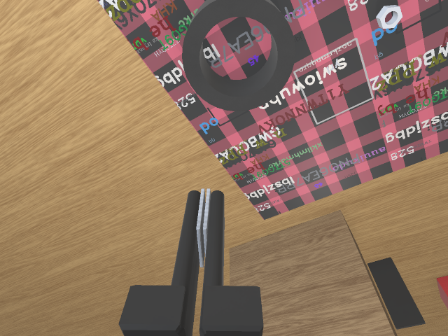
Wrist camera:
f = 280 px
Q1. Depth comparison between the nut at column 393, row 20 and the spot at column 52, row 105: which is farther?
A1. spot at column 52, row 105

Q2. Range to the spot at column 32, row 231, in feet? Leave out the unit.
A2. 6.4

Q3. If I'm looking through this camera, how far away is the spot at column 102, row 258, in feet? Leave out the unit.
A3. 7.0

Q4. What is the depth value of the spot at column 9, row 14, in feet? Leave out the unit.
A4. 3.6

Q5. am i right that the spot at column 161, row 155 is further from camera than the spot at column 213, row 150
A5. yes

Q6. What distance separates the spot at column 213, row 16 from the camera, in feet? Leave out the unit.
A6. 0.8

